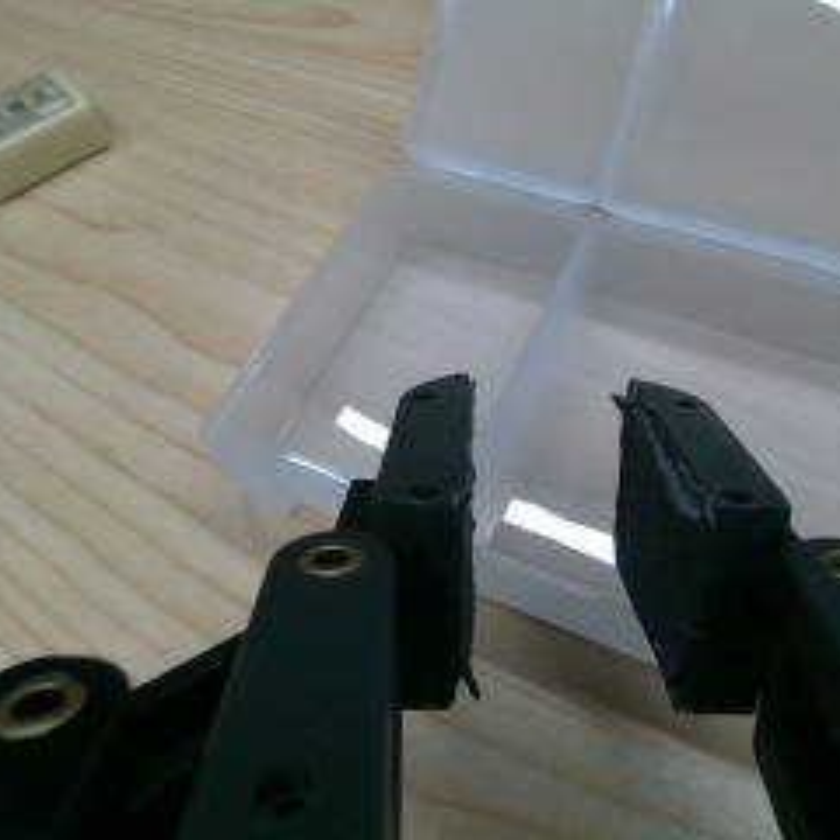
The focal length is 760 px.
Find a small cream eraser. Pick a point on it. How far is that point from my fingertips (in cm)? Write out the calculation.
Where the fingertips would meet: at (545, 463), depth ≈ 11.2 cm
Small cream eraser: at (29, 131), depth ≈ 17.7 cm
Forward = object depth − fingertip depth = 17.7 − 11.2 = 6.5 cm
Right of the fingertips ≈ -11.6 cm
Down from the fingertips ≈ -7.4 cm
Distance = √(forward² + right² + down²) = √(6.5² + (-11.6)² + (-7.4)²) = 15.2 cm
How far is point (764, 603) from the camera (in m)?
0.075
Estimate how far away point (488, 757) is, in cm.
11.3
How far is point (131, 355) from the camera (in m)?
0.155
